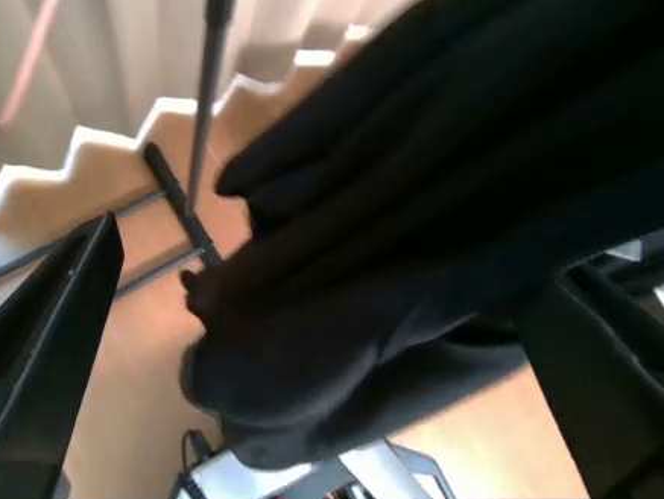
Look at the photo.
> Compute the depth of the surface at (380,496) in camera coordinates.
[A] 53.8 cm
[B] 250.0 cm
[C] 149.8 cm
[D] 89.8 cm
[D] 89.8 cm
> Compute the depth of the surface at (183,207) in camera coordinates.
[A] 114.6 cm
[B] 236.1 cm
[A] 114.6 cm
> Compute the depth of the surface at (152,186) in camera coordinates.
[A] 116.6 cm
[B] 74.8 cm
[A] 116.6 cm
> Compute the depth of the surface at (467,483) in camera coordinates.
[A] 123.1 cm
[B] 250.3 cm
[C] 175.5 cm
[A] 123.1 cm
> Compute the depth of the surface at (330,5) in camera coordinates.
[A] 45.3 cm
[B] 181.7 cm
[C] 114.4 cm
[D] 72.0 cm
[C] 114.4 cm
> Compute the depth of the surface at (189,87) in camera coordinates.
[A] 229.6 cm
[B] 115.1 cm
[B] 115.1 cm
